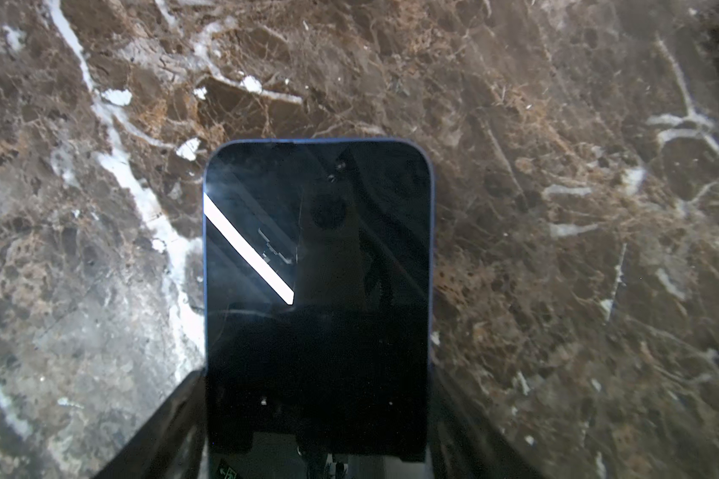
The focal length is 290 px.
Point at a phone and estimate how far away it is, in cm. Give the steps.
Position in the image: (319, 210)
Edge pixels: (205, 310), (429, 308)
Size in pixels = sqrt((429 - 205)^2 + (310 - 308)^2) = 224 px
True size: about 7.2 cm
Depth = focal length * true size / size in pixels = 290 * 7.2 / 224 = 9.3 cm
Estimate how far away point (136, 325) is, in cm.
11.2
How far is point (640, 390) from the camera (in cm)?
11.9
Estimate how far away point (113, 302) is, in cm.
11.3
